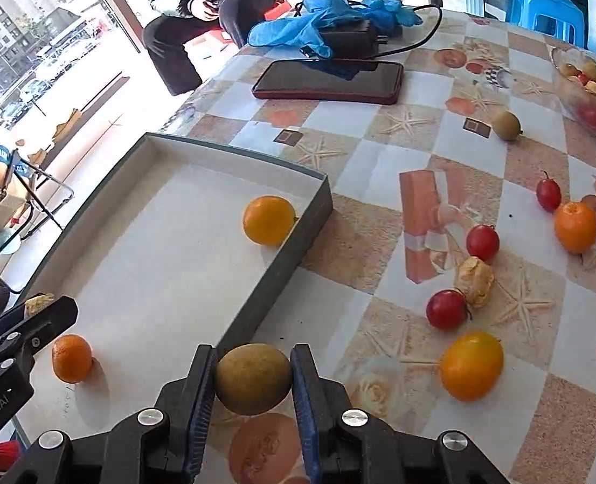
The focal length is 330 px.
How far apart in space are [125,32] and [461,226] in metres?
2.145

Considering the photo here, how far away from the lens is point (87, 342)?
0.204 m

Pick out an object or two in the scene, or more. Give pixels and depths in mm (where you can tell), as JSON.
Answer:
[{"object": "tan fruit", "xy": [475, 281], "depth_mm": 169}, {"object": "yellow-brown round fruit", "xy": [253, 378], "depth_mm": 101}, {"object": "phone", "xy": [328, 82], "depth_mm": 320}, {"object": "small orange", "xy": [575, 226]}]

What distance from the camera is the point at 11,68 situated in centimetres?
138.7

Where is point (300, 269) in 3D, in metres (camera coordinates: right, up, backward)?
(0.002, -0.018, -0.222)

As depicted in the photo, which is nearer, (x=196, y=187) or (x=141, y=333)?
(x=141, y=333)

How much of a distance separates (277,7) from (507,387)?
5.181 ft

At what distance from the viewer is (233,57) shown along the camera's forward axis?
418 millimetres

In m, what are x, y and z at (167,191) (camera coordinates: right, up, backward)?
(-0.121, 0.049, -0.292)

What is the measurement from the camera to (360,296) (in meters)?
0.202

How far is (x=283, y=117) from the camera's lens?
1.047ft

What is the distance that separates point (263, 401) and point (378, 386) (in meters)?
0.092

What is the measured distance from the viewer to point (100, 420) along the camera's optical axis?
18.5 centimetres

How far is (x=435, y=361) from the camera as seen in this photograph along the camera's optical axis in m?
0.170

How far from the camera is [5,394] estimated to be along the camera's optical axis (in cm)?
7.9

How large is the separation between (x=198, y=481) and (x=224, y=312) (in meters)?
0.114

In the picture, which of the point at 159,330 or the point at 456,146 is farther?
the point at 456,146
